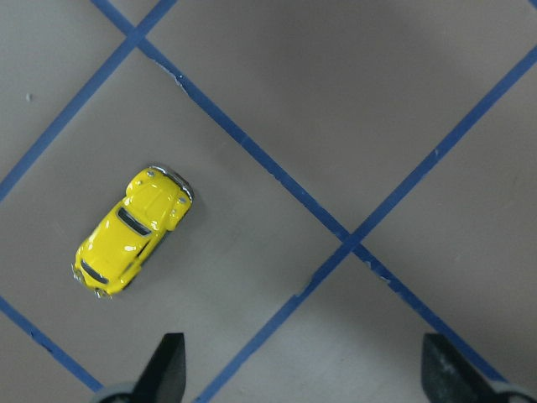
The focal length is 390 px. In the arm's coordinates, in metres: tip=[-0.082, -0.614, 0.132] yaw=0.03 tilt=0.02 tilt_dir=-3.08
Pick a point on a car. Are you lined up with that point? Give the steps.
Car: at (133, 231)
Where the gripper would land: (290, 259)
Offset right in the picture ~ -0.114 m
Offset up in the picture ~ 0.025 m
Picture right, in the arm's axes = (cos(yaw), sin(yaw)) = (cos(0.03), sin(0.03)) = (1.000, 0.030)
Picture up, in the arm's axes = (-sin(yaw), cos(yaw)) = (-0.030, 1.000)
Move = offset right * picture right + offset up * picture up = -0.114 * (1.000, 0.030) + 0.025 * (-0.030, 1.000) = (-0.115, 0.022) m
Target = tip + move = (-0.082, -0.614) + (-0.115, 0.022) = (-0.197, -0.592) m
Length of the move = sqrt((-0.115)**2 + 0.022**2) = 0.117 m
Lined up (within 0.02 m)? 0.117 >= 0.02, so no
